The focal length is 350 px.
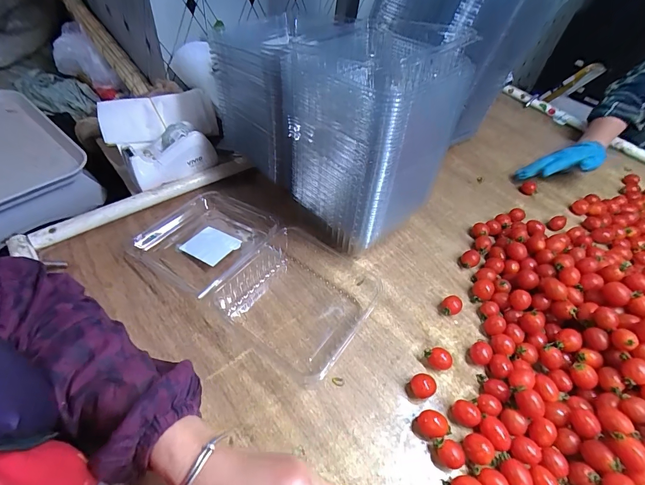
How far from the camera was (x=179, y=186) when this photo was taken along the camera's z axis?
58.4cm

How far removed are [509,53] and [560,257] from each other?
0.391 m

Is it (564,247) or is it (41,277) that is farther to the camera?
(564,247)

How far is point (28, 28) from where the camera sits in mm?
972

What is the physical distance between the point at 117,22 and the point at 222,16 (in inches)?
12.78

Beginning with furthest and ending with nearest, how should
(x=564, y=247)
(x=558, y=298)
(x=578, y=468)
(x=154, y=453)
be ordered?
(x=564, y=247), (x=558, y=298), (x=578, y=468), (x=154, y=453)

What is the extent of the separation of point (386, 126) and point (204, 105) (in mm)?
455

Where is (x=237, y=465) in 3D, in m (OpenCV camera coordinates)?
(-0.061, 0.159, 0.248)

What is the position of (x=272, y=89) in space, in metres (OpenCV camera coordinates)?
(-0.070, -0.212, 0.480)

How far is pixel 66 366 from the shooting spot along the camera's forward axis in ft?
0.897

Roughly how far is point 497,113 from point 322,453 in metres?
1.025

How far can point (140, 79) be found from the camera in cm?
79.6

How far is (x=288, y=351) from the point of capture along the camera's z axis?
17.17 inches

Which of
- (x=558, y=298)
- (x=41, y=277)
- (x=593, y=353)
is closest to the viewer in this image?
(x=41, y=277)

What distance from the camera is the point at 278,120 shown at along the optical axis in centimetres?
50.2

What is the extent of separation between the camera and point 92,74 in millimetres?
873

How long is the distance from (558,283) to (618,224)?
298 mm

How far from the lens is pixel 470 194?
697 millimetres

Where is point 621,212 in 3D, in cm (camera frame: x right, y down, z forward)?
(58.5, -5.8, 67.7)

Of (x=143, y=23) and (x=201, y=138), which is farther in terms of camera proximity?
(x=143, y=23)

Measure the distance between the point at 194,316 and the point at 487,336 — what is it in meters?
0.401

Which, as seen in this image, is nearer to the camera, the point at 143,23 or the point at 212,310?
the point at 212,310

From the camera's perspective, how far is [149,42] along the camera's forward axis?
742 millimetres
